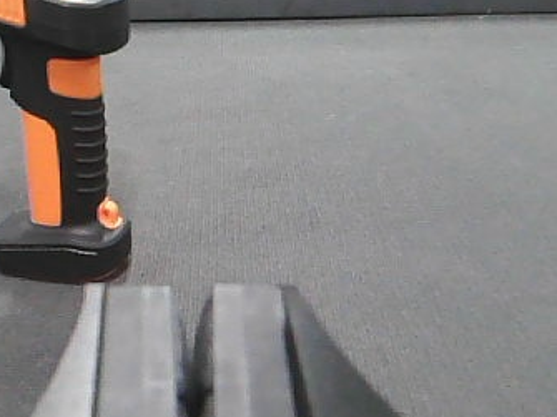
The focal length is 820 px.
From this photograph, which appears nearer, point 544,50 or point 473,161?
point 473,161

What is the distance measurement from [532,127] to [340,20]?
1.194ft

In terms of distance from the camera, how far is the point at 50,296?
0.426 m

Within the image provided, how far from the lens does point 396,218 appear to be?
0.510m

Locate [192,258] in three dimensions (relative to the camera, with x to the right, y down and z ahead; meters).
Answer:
(-0.048, 0.028, 0.464)

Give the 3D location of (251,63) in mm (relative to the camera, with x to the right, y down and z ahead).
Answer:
(-25, -141, 802)

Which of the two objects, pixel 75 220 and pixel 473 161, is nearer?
pixel 75 220

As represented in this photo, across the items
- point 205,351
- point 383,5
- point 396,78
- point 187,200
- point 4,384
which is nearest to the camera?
point 205,351

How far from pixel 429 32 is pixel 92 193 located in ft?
1.867

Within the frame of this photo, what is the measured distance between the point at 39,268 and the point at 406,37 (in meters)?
0.558

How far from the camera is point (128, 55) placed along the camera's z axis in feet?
2.744

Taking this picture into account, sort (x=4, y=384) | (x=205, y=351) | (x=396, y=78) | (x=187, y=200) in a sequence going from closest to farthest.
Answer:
(x=205, y=351) < (x=4, y=384) < (x=187, y=200) < (x=396, y=78)

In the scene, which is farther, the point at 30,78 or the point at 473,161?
the point at 473,161

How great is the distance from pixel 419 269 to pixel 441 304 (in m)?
0.033

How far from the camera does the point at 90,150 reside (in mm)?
413

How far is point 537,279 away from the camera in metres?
0.449

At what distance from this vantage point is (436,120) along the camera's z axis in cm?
65.8

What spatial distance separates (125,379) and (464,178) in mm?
488

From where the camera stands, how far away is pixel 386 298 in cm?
43.1

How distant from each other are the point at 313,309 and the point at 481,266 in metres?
0.100

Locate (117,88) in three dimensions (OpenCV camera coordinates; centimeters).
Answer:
(-14.6, -10.8, 73.6)

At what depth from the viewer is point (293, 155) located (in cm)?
59.8

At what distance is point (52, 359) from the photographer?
1.246 feet
